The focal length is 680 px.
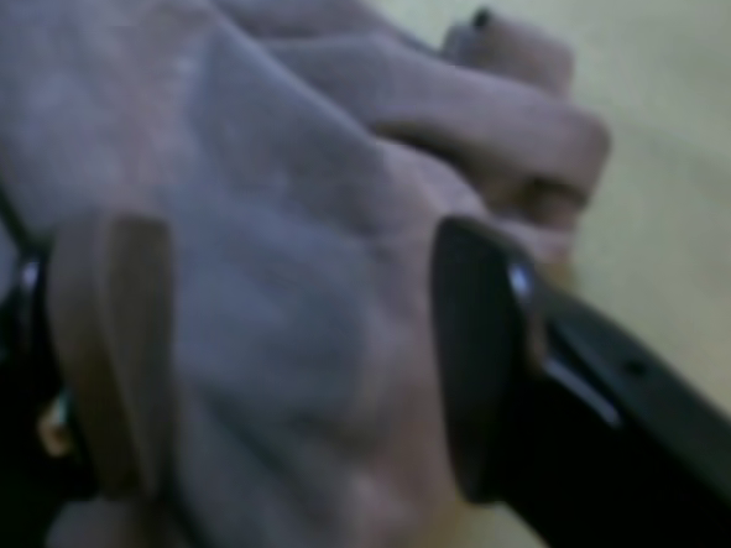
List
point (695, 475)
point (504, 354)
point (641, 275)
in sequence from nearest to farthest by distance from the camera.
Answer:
point (695, 475) < point (504, 354) < point (641, 275)

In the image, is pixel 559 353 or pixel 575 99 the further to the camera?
pixel 575 99

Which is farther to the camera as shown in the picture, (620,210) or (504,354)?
(620,210)

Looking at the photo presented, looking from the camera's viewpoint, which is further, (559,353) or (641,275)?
(641,275)

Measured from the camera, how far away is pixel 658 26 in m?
0.22

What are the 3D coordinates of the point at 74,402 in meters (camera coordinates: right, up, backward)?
(-0.037, -0.016, -0.082)

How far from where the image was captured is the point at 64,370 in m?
0.08

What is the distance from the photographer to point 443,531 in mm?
177

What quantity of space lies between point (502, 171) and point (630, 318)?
5.9cm

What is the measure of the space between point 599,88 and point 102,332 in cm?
17.7

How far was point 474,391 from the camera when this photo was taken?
0.10 m

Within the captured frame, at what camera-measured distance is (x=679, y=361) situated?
19.2 centimetres

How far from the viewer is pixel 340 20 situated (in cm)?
17.4

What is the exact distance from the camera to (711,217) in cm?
20.3

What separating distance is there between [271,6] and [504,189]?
2.91 inches

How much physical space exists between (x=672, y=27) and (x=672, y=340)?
96mm

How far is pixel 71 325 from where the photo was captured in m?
0.08

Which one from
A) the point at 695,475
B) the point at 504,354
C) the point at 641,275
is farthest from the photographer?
the point at 641,275

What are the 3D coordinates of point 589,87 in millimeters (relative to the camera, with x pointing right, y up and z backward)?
(65, 55, -212)

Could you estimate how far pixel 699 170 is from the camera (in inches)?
8.14

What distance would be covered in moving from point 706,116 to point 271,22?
130 mm

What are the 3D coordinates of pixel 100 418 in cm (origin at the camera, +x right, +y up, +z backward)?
(-3.5, -1.9, -8.4)

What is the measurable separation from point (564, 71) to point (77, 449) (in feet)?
0.54
